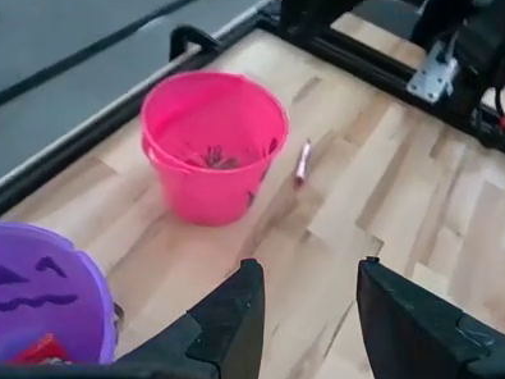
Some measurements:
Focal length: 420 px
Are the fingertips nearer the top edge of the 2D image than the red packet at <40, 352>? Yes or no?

yes

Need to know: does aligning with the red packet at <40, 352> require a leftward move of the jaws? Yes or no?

yes

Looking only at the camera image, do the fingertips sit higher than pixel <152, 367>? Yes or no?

yes

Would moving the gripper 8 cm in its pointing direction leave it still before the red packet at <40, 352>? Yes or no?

yes

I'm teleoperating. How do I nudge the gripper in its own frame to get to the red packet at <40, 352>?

left 21.1 cm, then down 18.3 cm, then forward 19.0 cm

